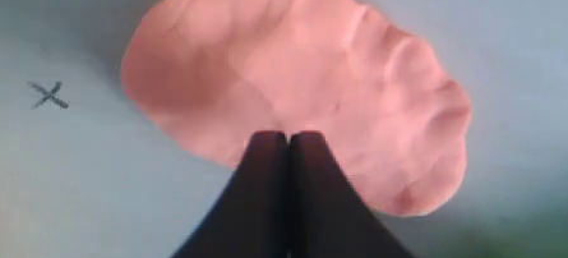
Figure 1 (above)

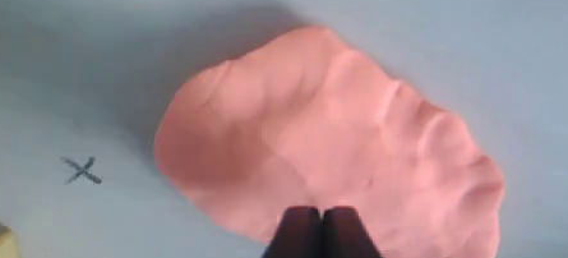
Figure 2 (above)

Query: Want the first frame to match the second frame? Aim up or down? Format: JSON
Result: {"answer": "up"}
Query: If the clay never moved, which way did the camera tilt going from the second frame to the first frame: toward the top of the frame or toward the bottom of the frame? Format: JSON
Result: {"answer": "toward the bottom of the frame"}
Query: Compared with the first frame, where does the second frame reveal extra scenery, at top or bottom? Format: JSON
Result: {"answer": "top"}
